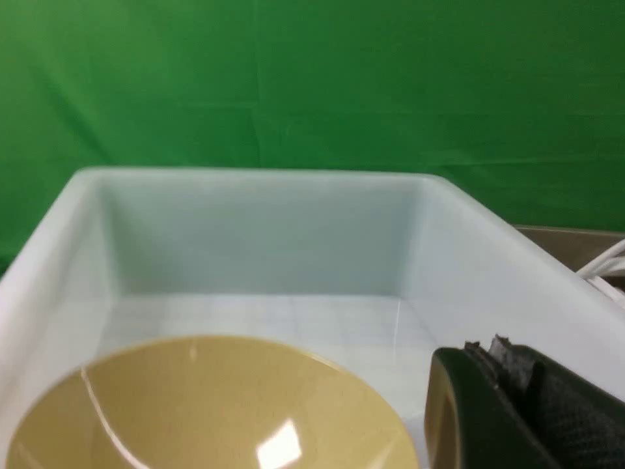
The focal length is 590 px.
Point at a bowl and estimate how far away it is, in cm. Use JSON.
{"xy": [208, 401], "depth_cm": 41.1}
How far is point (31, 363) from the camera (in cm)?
37.4
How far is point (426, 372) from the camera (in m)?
0.56
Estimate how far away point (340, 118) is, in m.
0.66
